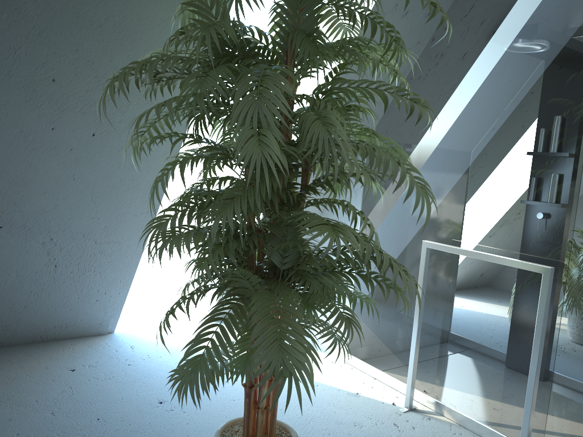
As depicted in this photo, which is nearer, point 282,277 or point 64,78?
point 282,277

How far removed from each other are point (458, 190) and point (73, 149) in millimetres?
1774

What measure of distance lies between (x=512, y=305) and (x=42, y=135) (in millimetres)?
2119

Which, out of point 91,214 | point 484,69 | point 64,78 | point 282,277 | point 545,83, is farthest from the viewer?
point 91,214

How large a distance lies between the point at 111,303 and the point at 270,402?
1.67 metres

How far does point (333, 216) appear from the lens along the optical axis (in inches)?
126

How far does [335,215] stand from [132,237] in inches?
48.4

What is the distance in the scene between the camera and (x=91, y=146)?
7.23 ft

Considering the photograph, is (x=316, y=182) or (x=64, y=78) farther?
(x=64, y=78)

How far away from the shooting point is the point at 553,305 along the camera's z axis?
2069 mm

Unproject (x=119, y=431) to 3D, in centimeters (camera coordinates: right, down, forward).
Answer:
(-72, 90, 213)

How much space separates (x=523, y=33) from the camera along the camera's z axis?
2178 millimetres

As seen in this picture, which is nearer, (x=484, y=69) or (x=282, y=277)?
(x=282, y=277)

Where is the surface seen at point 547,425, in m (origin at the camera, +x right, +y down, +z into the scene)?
(1.26, 1.03, 2.50)

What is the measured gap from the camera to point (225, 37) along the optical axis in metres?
1.22

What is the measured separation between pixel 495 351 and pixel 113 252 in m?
1.98

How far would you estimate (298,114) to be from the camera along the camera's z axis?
57.9 inches

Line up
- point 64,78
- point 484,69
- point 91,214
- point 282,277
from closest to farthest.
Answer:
1. point 282,277
2. point 64,78
3. point 484,69
4. point 91,214

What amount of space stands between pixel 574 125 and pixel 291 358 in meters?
1.56

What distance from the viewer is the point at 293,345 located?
120 centimetres

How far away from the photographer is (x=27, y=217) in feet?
7.64

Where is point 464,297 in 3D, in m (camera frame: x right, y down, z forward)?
(0.83, 0.38, 2.41)

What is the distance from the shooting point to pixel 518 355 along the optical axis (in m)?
2.19
